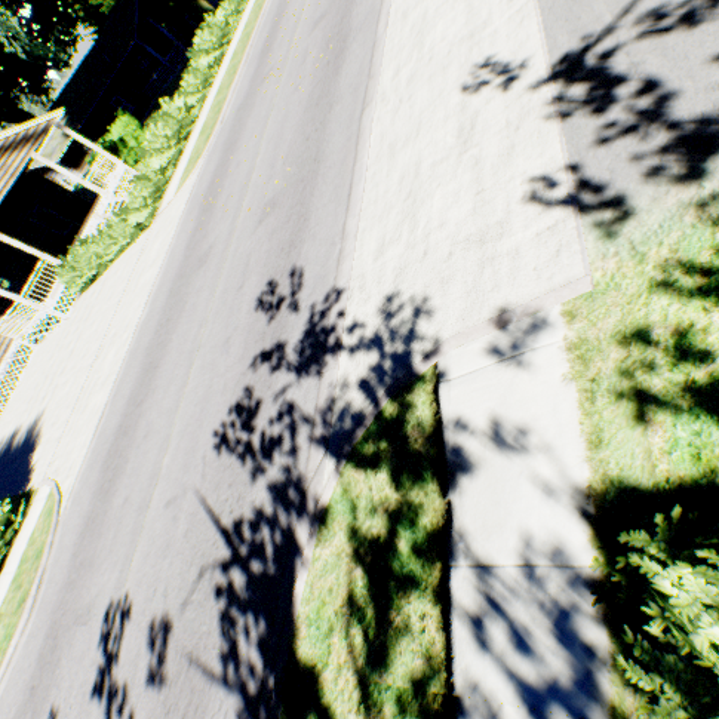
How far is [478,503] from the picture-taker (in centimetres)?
396

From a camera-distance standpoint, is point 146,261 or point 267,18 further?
point 267,18

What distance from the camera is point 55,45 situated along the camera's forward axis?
49.6 metres

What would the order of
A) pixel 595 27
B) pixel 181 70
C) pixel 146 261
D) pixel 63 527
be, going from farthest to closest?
pixel 181 70, pixel 146 261, pixel 63 527, pixel 595 27

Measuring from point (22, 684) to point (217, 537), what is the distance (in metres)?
6.14

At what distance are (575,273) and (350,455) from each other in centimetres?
300

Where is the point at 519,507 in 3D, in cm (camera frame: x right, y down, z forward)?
(125, 112, 368)

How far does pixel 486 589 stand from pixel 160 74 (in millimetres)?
51398

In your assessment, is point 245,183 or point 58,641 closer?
point 58,641

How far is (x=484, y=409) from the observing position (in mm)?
4245

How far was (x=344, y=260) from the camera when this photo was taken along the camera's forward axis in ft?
23.6

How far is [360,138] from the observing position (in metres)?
8.46

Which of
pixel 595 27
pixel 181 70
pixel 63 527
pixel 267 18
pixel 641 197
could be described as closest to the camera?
pixel 641 197

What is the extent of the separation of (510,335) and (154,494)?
7.17 m

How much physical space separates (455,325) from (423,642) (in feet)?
9.25

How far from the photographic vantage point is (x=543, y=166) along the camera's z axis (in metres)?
4.88

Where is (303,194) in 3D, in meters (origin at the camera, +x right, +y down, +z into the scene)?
(-1.10, -3.36, 9.42)

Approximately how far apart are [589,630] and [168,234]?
1660 cm

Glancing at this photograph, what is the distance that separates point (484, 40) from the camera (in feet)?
21.9

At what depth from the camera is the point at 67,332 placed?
22804 millimetres

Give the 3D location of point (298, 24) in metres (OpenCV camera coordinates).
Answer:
(-2.08, -11.72, 15.77)

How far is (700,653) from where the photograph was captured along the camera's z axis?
6.87ft
